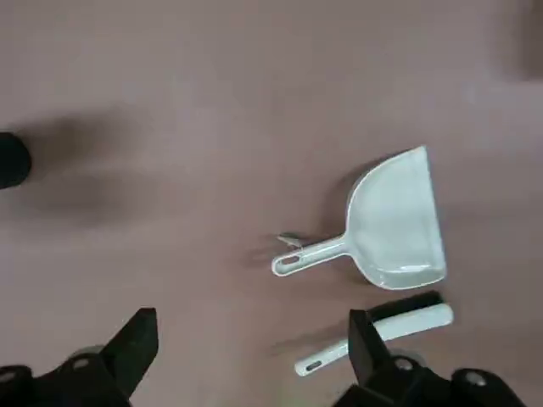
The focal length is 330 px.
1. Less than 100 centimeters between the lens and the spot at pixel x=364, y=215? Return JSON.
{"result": true}
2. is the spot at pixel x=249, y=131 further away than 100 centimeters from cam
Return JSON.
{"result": false}
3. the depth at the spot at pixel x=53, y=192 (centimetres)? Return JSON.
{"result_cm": 58.0}
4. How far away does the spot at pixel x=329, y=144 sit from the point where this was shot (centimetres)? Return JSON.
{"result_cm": 55.9}
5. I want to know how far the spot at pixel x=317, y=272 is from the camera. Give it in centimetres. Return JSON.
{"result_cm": 60.2}
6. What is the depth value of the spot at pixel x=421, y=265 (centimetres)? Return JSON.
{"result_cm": 58.7}
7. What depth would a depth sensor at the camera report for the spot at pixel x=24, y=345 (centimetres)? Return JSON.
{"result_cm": 63.6}
